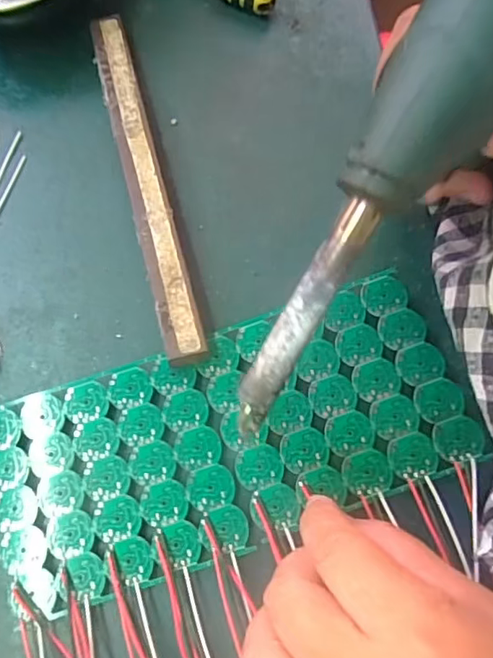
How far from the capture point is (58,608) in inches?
8.51

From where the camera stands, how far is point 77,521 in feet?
0.748

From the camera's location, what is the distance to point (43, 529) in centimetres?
22.6

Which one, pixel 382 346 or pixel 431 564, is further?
pixel 382 346

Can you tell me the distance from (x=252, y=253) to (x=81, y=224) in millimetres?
95

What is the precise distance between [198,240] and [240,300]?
4.2 cm

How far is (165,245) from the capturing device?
26.0cm

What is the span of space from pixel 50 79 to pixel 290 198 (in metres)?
0.164

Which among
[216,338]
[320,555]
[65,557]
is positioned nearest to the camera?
[320,555]

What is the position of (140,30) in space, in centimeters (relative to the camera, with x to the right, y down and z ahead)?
(-6.8, -18.7, 32.4)

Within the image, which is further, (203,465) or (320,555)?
(203,465)

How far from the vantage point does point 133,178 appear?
27.2cm

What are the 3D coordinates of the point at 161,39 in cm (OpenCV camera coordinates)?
(-5.4, -17.9, 32.2)

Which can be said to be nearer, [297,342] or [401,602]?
[401,602]

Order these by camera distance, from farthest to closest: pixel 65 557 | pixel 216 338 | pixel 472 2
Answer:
pixel 216 338, pixel 65 557, pixel 472 2

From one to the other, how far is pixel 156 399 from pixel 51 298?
0.081 m

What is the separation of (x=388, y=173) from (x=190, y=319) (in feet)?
0.360

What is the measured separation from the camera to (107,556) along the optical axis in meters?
0.225

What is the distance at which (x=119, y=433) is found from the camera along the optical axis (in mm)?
242

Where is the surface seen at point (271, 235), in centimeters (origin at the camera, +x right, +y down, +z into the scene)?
(1.2, -5.1, 29.0)

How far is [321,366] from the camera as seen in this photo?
0.847ft

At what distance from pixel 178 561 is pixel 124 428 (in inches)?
2.49

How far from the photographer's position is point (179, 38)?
32.1cm
